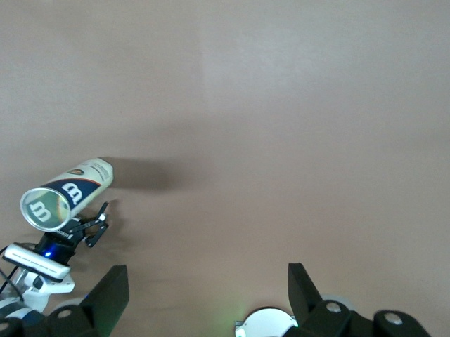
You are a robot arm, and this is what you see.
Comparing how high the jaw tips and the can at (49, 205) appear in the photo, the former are lower.
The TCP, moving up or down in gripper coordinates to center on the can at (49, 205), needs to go 38 mm down.
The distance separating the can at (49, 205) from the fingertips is 428 mm.
